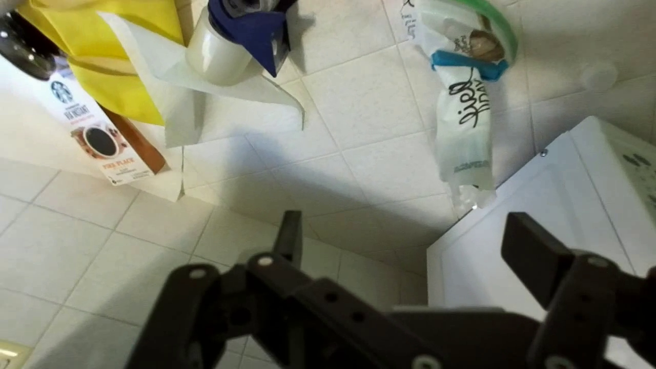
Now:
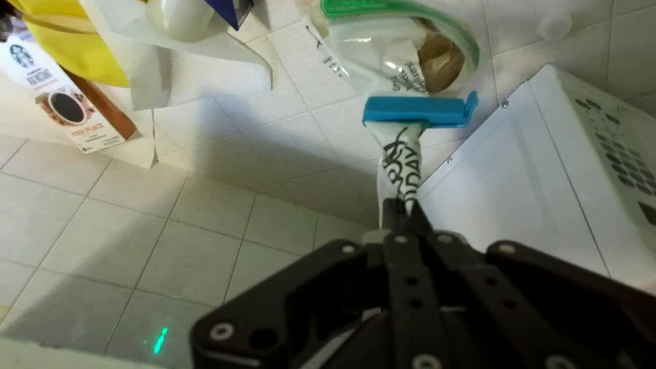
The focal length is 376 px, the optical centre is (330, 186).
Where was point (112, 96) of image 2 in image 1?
[146, 132]
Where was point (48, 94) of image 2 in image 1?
[83, 128]
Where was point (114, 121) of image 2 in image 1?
[144, 156]
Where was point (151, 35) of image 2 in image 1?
[189, 79]
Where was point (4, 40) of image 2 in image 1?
[47, 78]
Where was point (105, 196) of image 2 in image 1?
[131, 230]
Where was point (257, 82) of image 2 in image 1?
[288, 122]
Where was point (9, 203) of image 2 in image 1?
[38, 235]
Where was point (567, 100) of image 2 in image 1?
[616, 155]
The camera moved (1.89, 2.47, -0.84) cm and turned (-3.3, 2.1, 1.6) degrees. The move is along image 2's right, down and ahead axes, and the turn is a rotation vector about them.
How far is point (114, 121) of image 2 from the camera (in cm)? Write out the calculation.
Same point in image 1: (144, 156)
Lens distortion: small
With the camera's turn undone = (144, 156) rotated by (3.3, -2.1, -1.6) degrees = (124, 139)
Shift in y = 139 - 121 = 18 px
Pixels from centre = 139 - 186 = -47 px
Depth = (focal length * move down - pixels from centre * move ahead) / shift = (376 * 2.47 - (-47) * (-0.84)) / 18 = (928.72 - 39.48) / 18 = 889.24 / 18 = 49.4 cm
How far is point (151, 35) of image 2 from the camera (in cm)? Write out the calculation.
Same point in image 1: (189, 79)
Lens distortion: small
With the camera's turn undone = (189, 79) rotated by (3.3, -2.1, -1.6) degrees = (167, 58)
Shift in y = 58 - 35 = 23 px
Pixels from centre = 58 - 186 = -128 px
Depth = (focal length * move down - pixels from centre * move ahead) / shift = (376 * 2.47 - (-128) * (-0.84)) / 23 = (928.72 - 107.52) / 23 = 821.2 / 23 = 35.7 cm
